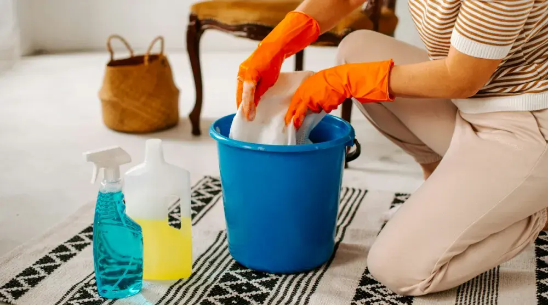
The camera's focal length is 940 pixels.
Please determine how far apart the woven basket at (139, 91) and the yellow cleaning liquid bottle at (154, 212) are. In m, please. Answer in a sentence. -> That's roughly 1.08m.
Looking at this photo, what's the depth of the cleaning supplies at (114, 230)? In m, please. Answer in a sentence. -> It's about 1.77m away.
What is the true 3D distance from the orange rubber glove at (340, 89) to pixel (255, 66)? In m, please. Tell me briefly. -> ~0.17m
